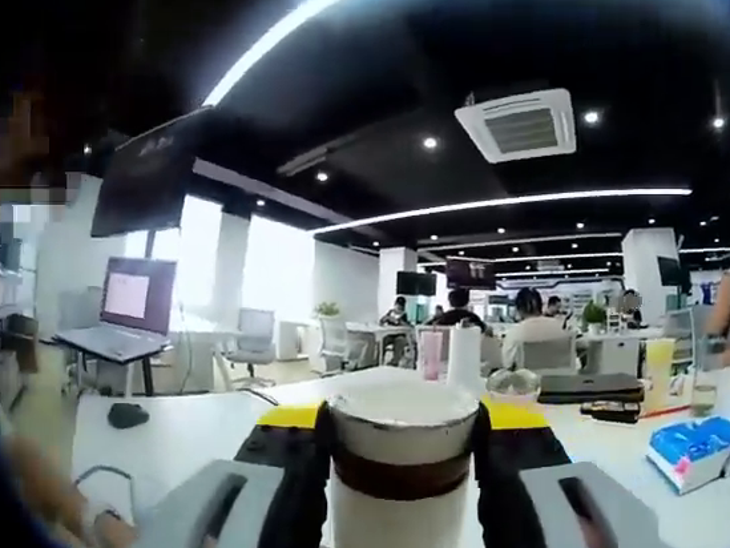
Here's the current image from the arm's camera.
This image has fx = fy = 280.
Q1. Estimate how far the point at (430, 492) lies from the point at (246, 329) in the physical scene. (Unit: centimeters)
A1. About 316.4 centimeters.

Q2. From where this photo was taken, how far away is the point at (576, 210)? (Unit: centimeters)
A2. It's 367.3 centimeters away.

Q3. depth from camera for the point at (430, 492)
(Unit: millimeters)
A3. About 76 millimeters.

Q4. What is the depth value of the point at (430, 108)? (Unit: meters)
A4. It's 2.344 meters away.

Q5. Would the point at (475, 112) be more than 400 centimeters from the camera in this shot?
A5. No.

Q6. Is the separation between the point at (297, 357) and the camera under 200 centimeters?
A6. No.

